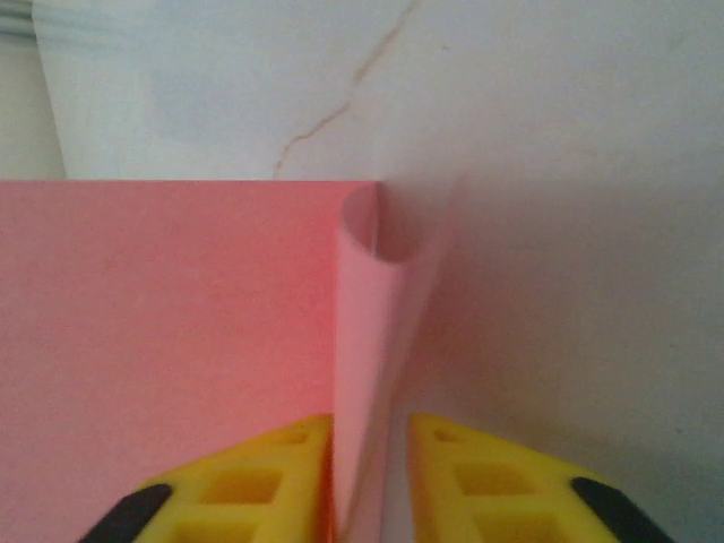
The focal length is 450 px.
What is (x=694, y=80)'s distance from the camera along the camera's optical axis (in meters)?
0.061

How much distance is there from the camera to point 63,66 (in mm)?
396

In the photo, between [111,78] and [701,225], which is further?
[111,78]

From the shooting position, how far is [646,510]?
0.249ft

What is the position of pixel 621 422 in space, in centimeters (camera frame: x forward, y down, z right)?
(7.7, 2.6, 4.5)

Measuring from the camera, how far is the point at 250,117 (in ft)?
0.514

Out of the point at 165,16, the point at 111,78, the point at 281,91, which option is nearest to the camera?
the point at 281,91

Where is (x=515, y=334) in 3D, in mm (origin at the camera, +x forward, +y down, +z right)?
(90, 13, 31)

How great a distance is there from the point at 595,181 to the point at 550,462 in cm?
4.6

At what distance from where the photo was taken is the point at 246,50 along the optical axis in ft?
0.496

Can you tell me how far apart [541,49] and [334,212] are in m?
0.055

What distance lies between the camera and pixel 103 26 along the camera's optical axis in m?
0.279

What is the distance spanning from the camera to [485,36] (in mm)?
84

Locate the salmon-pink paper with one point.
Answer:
[170,328]

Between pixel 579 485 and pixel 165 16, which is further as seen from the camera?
pixel 165 16

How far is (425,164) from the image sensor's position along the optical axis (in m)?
0.100
